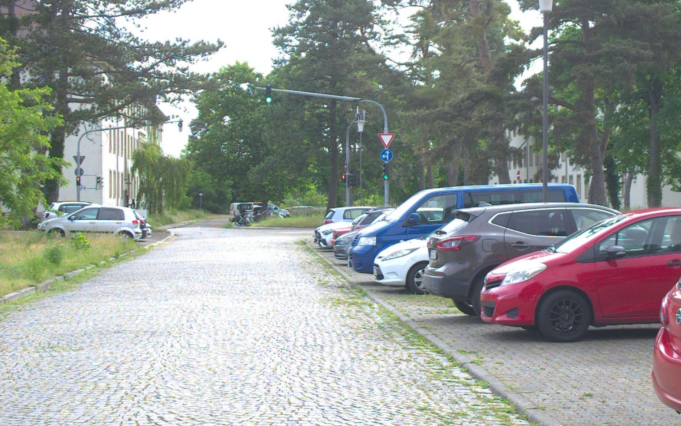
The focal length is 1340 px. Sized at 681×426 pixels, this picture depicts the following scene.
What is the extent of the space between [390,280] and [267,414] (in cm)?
1481

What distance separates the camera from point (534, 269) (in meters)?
15.3

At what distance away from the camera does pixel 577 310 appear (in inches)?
592

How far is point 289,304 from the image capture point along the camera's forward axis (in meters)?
20.7

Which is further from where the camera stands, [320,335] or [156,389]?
[320,335]

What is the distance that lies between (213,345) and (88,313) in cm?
513

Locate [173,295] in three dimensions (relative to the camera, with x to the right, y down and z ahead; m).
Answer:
(-2.82, 1.38, 22.57)

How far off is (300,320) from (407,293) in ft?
22.6

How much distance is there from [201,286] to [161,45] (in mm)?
47848

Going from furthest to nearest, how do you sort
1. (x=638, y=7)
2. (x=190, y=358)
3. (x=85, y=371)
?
(x=638, y=7), (x=190, y=358), (x=85, y=371)

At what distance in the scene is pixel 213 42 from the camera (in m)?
70.7

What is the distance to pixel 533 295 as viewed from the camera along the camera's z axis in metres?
15.0

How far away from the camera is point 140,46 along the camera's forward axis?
6719 centimetres

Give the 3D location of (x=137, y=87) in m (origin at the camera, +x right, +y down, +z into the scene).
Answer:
(-10.00, -6.12, 65.83)

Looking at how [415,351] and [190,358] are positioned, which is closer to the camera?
[190,358]

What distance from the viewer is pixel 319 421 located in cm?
948

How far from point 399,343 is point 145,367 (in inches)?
151

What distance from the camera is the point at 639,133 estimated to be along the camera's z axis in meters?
63.3

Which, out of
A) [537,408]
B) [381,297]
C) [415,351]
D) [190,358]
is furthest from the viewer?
[381,297]

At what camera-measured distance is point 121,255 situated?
37257 mm

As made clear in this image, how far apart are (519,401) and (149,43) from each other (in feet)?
211

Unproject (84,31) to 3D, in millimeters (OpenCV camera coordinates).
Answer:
(-13049, -9204, 68248)

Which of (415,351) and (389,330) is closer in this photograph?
(415,351)
